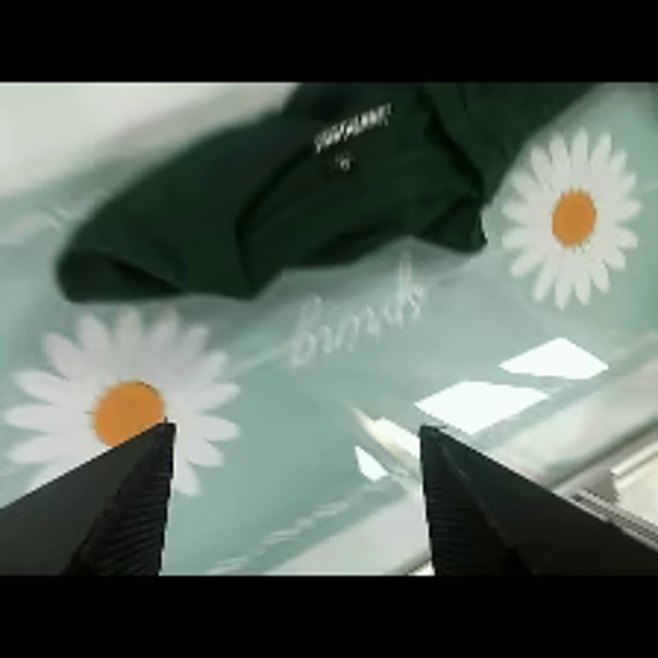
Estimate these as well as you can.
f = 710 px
<question>How much distance separates the camera from pixel column 621, row 110, in centimeters? Digits only.</question>
<answer>47.9</answer>
<question>How much distance separates the camera from pixel column 580, row 362, in centimeters? Digits only.</question>
<answer>50.1</answer>
<question>How much distance separates the camera from pixel column 342, row 215, in centimeters? Digits only.</question>
<answer>36.9</answer>
<question>How much distance separates the camera from pixel column 207, row 497, in centimeters? Digits only.</question>
<answer>39.5</answer>
